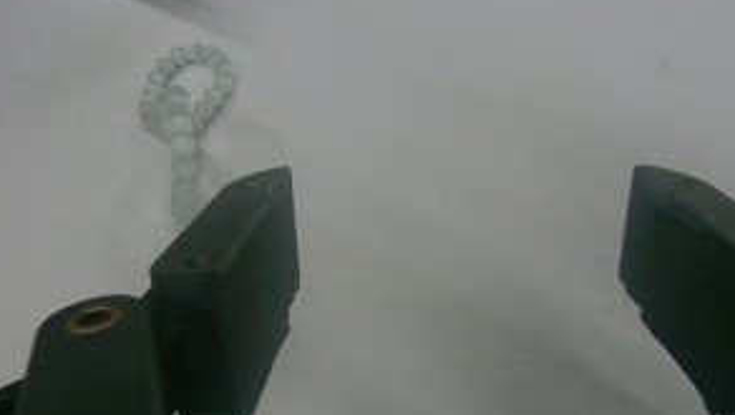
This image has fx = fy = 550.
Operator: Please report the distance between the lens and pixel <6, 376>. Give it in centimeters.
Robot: 14.1 cm from the camera.
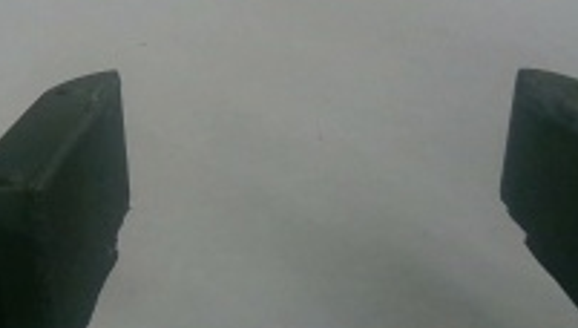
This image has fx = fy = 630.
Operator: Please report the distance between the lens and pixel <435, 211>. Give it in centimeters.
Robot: 13.8 cm from the camera.
